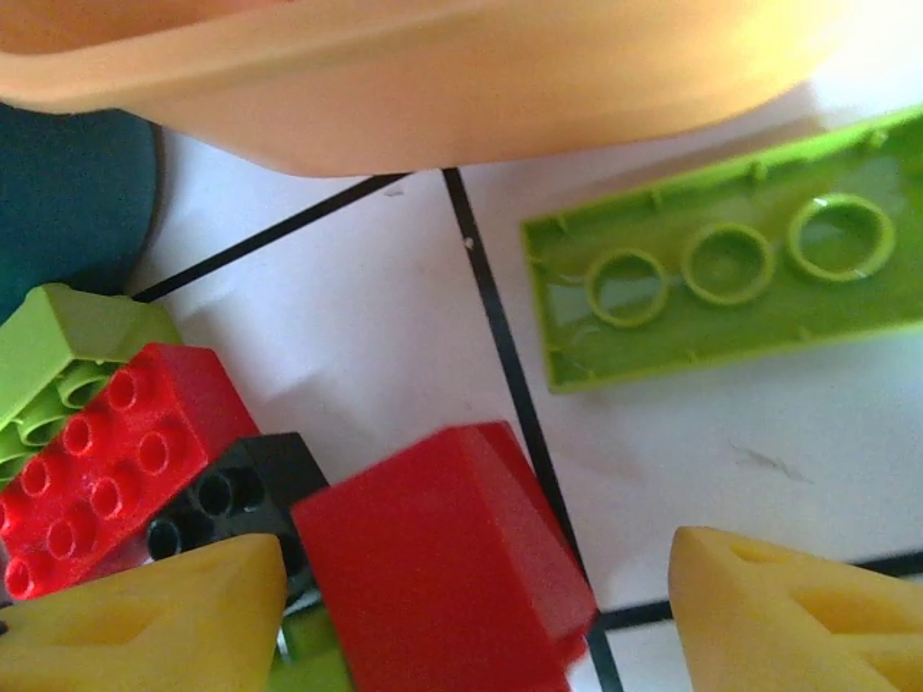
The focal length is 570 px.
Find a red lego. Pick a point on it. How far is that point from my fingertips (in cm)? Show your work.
Where the fingertips would meet: pixel (473, 562), depth ≈ 9.3 cm
Red lego: pixel (456, 591), depth ≈ 8.2 cm
Ahead = object depth - fingertip depth = 8.2 - 9.3 = -1.1 cm
Right of the fingertips ≈ -0.3 cm
Down from the fingertips ≈ 0.0 cm
Distance = √(ahead² + right² + down²) = √((-1.1)² + (-0.3)² + 0.0²) = 1.1 cm
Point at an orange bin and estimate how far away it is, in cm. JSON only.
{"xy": [312, 87], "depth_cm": 7.0}
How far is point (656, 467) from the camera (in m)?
0.103
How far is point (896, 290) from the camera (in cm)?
8.3
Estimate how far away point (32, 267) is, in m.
0.122
